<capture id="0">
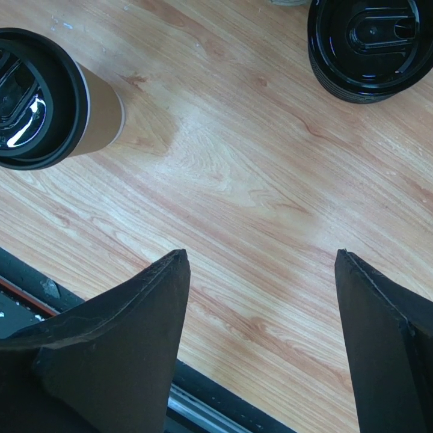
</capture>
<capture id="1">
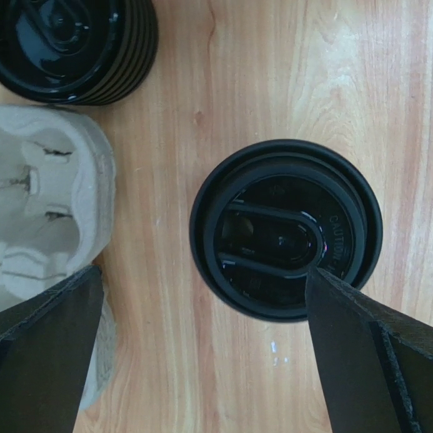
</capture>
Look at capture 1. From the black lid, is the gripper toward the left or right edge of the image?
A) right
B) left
B) left
